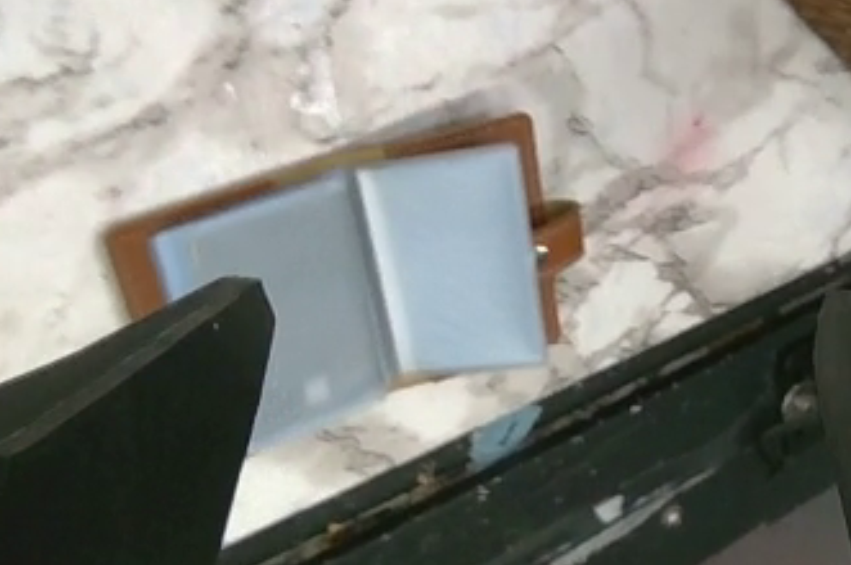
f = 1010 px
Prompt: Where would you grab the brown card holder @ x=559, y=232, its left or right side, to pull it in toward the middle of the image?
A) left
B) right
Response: A

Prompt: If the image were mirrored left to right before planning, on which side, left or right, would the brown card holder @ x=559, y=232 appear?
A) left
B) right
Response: A

